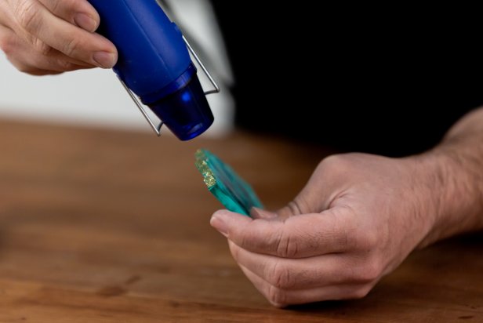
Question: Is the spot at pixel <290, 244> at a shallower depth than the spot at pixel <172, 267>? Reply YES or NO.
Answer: YES

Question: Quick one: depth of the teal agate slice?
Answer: It's 49.5 cm away.

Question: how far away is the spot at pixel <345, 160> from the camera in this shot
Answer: I'd estimate 49.8 cm.

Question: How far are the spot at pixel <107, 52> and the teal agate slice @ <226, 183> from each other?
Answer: Around 8.6 cm.

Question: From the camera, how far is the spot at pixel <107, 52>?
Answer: The spot at pixel <107, 52> sits about 45.2 cm away.

